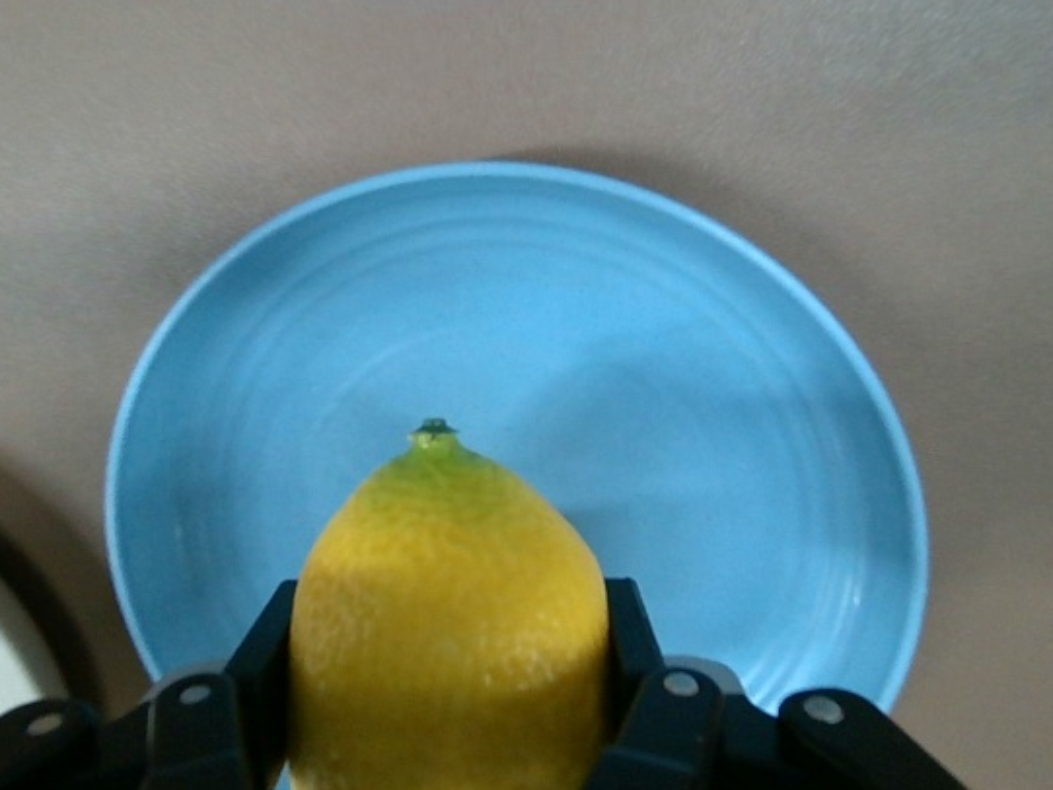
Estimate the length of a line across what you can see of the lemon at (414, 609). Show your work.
Real size ≈ 5.2 cm
Edge pixels: (294, 609), (606, 609)
Size in the image = 606 - 294 = 312 px
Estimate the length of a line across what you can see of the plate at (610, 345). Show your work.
Real size ≈ 17.0 cm
Edge pixels: (120, 407), (908, 450)
Size in the image = √((908 - 120)² + (450 - 407)²) = 789 px
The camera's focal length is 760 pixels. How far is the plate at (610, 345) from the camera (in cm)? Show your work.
Depth = focal length · real size / size in the image = 760 · 17.0 / 789 = 16.4 cm
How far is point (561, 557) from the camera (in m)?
0.13
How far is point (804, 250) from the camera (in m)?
0.17
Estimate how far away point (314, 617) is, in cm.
12.0
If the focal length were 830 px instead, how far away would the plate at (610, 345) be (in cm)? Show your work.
Depth = focal length · real size / size in the image = 830 · 17.0 / 789 = 17.9 cm
